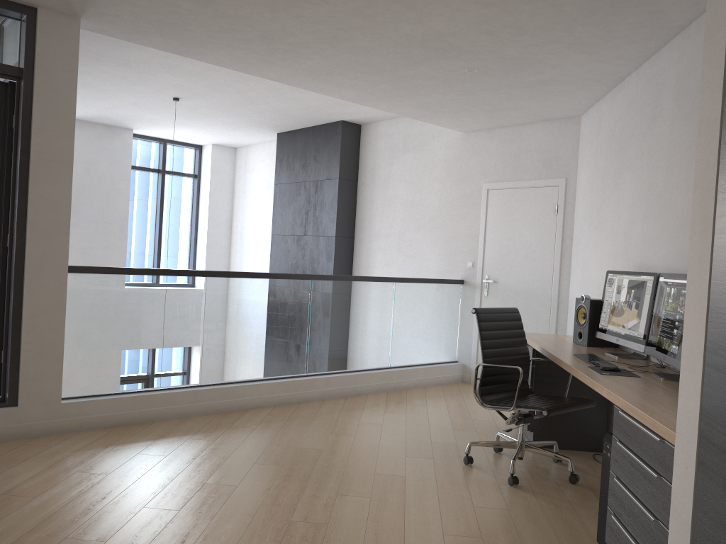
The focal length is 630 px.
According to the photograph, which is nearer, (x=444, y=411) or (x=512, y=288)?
(x=444, y=411)

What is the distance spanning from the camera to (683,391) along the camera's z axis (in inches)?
79.6

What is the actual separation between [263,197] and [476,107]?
4.97m

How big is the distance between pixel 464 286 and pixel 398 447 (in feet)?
9.41

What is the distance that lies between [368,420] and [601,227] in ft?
7.84

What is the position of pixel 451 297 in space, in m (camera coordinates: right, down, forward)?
(0.94, 0.27, 6.71)

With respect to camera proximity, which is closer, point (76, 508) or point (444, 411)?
point (76, 508)

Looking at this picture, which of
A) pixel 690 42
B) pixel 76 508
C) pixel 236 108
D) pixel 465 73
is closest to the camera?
pixel 76 508

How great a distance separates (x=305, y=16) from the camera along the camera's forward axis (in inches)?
149

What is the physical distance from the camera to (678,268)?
3.52m

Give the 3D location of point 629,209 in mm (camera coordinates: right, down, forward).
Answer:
(1853, -437, 4377)

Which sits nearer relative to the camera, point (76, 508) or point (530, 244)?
point (76, 508)

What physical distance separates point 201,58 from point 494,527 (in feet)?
12.5

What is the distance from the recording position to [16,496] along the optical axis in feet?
10.1

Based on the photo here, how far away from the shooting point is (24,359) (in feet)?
13.0

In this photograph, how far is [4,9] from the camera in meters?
3.81

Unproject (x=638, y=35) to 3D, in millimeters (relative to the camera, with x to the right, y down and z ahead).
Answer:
(1649, -1420, 3764)

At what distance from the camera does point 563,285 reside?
5889 millimetres

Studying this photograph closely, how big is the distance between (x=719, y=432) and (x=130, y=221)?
955 centimetres

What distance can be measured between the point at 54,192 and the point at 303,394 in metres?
2.53

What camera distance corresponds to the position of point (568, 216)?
5.87 metres

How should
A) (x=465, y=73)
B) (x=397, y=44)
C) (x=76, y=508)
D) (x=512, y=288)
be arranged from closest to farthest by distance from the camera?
(x=76, y=508) → (x=397, y=44) → (x=465, y=73) → (x=512, y=288)

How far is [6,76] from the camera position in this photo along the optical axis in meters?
3.90
